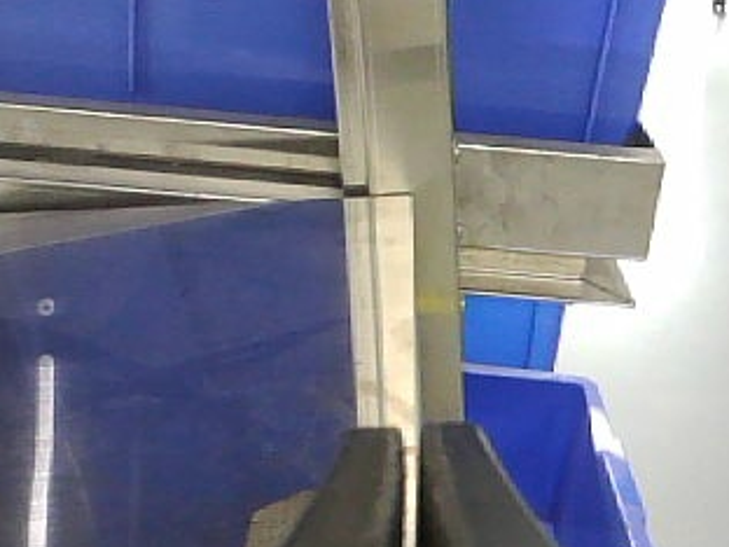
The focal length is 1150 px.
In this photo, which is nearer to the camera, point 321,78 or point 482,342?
point 321,78

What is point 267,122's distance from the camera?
674 millimetres

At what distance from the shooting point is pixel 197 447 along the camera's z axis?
0.43 meters

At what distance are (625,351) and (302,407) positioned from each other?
167.0 cm

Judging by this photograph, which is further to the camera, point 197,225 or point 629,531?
point 629,531

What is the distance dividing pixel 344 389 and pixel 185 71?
1.052 feet

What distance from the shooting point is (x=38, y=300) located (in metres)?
0.54

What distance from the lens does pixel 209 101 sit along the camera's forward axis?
2.363 feet

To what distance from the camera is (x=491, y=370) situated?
50.59 inches

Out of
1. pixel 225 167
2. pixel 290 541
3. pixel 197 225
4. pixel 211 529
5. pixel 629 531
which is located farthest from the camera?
pixel 629 531

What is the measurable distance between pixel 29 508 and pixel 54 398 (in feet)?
0.23

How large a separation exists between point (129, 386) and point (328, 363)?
0.08 meters

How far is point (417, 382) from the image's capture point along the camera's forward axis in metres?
0.47

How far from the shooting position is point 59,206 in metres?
0.66

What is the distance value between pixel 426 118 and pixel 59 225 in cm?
20.4

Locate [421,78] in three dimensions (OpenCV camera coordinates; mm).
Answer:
(30, -104, 609)

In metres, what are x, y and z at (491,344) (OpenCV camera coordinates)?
(0.147, 0.082, 1.331)

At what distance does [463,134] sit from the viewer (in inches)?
27.93

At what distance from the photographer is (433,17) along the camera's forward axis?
59.3 cm

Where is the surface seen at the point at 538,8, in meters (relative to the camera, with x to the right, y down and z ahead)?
(0.105, -0.160, 0.687)

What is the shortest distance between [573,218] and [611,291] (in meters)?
0.08

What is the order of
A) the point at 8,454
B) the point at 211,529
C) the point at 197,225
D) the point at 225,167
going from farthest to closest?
the point at 225,167
the point at 197,225
the point at 8,454
the point at 211,529
